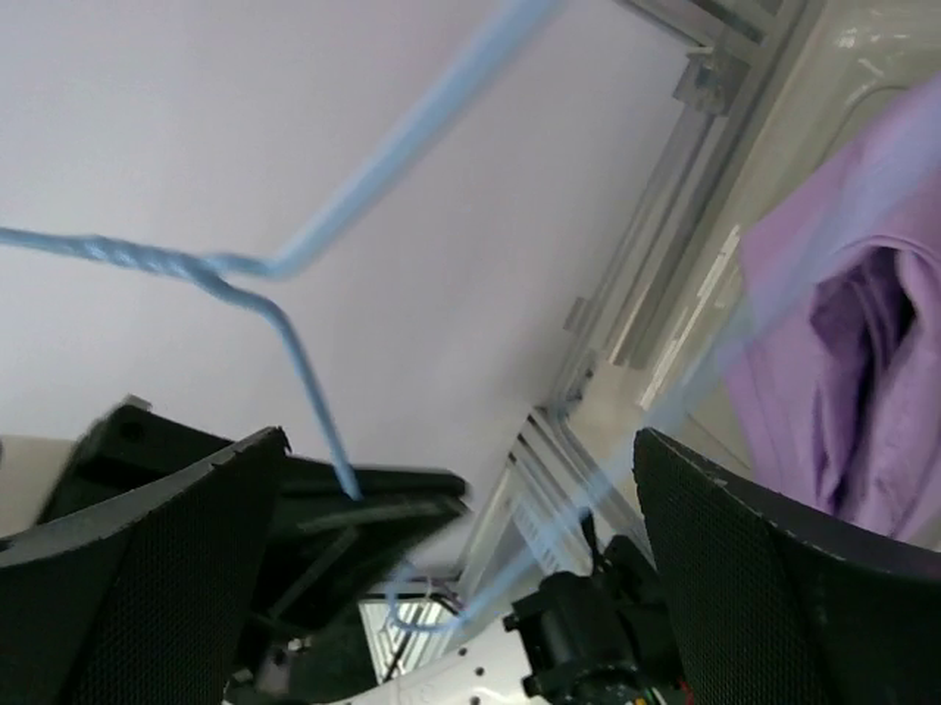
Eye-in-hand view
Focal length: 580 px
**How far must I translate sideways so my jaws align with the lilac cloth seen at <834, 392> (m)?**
right by 0.163 meters

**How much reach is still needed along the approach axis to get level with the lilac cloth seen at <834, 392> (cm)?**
6.7 centimeters

